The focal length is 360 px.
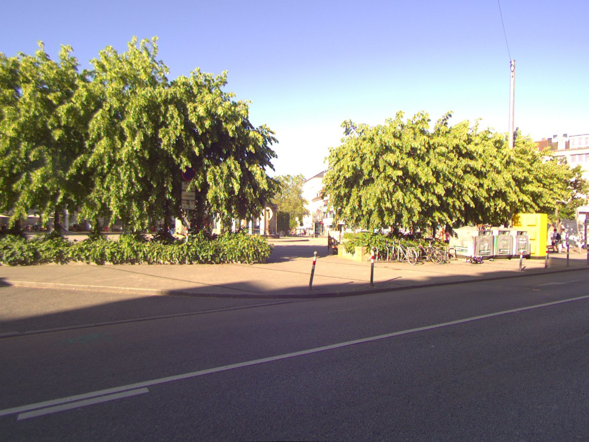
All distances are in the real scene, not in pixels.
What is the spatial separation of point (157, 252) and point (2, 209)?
537 centimetres

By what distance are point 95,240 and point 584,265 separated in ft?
68.0

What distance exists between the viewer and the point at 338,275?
11.5 metres

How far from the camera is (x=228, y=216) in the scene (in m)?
15.1

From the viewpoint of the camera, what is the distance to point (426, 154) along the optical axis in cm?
1718

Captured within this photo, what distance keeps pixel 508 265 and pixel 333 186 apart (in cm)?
848

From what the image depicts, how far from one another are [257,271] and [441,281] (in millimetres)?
5774

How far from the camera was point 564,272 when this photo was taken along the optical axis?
13.6 metres

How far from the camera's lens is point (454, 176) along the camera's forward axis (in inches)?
689

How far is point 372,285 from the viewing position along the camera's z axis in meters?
9.86

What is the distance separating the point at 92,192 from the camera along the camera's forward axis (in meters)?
12.6

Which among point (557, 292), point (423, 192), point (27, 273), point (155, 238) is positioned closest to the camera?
point (557, 292)

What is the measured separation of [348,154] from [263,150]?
4036mm

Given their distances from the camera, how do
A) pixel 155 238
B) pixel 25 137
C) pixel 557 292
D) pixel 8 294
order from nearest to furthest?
pixel 8 294 < pixel 557 292 < pixel 25 137 < pixel 155 238

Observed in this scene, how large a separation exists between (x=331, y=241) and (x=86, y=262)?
11.5 m

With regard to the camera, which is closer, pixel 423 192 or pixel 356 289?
pixel 356 289

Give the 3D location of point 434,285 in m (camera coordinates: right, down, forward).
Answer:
(4.01, 1.76, 10.41)

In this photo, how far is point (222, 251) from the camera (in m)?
14.5

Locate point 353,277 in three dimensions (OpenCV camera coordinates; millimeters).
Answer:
(1797, 1652, 11123)

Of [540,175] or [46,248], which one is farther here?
[540,175]

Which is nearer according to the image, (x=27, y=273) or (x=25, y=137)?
(x=27, y=273)

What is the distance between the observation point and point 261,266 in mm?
13051

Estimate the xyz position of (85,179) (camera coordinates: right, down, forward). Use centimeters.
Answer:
(-785, -150, 1349)
